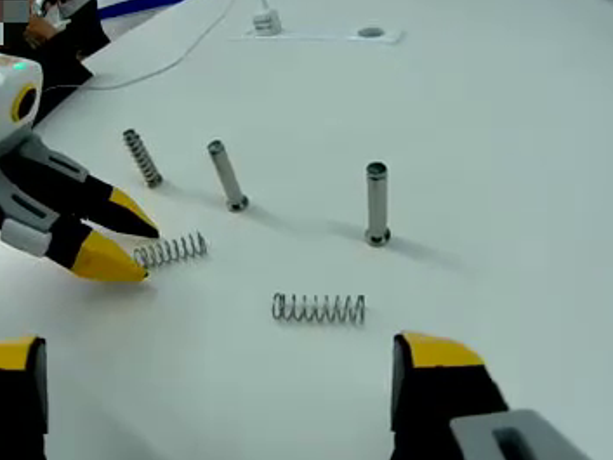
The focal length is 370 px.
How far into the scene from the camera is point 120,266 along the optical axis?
211mm

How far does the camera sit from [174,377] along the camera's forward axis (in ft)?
0.63

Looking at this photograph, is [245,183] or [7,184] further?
[245,183]

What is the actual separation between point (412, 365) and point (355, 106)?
28.9 cm

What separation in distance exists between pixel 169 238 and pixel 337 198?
130mm

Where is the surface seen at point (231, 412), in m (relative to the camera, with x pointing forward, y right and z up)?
(0.175, -0.034, -0.098)

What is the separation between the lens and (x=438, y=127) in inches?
11.88

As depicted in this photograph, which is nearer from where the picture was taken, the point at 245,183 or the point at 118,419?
the point at 118,419

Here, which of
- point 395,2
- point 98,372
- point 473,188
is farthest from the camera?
point 395,2

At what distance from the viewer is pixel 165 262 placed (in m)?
0.25

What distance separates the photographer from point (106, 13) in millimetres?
2950

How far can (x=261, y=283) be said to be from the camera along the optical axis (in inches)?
8.99

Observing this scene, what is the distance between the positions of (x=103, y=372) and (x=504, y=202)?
0.29 m

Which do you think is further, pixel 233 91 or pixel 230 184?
pixel 233 91

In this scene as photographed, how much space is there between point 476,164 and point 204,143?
254 millimetres

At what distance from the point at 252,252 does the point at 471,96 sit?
260 millimetres

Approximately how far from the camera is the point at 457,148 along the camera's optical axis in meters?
0.28

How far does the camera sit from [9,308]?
232 mm

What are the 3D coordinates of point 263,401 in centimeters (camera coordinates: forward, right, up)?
(17.8, -1.8, -9.2)

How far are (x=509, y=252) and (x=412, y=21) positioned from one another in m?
0.41

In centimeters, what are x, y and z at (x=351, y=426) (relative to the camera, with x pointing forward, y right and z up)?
(16.4, 2.7, -9.8)

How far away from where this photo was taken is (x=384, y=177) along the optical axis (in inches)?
7.67

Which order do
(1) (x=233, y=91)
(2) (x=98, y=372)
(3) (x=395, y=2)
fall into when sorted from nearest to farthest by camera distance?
(2) (x=98, y=372) → (1) (x=233, y=91) → (3) (x=395, y=2)
